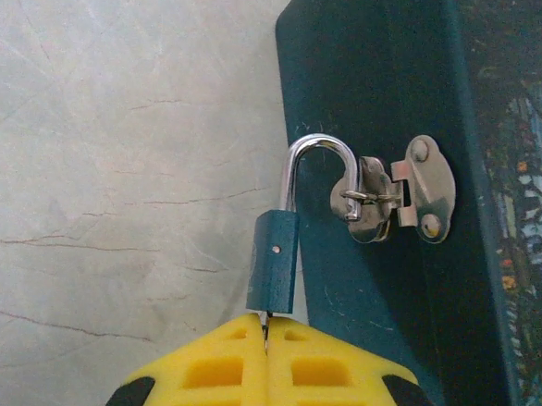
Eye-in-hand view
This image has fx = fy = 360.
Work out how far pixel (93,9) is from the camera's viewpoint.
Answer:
11.5cm
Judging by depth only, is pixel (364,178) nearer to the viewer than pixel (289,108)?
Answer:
yep
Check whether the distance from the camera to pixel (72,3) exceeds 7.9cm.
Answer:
yep
